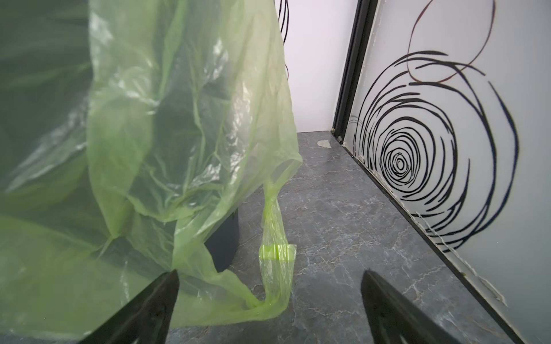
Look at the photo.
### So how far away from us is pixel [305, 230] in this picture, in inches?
About 10.7 inches

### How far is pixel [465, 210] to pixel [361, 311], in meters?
About 0.205 meters

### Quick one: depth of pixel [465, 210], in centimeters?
About 26.2 centimeters

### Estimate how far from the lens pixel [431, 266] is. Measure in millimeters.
About 231 millimeters

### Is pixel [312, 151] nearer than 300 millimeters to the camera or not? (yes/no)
No

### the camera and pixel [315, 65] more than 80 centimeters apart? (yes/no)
No

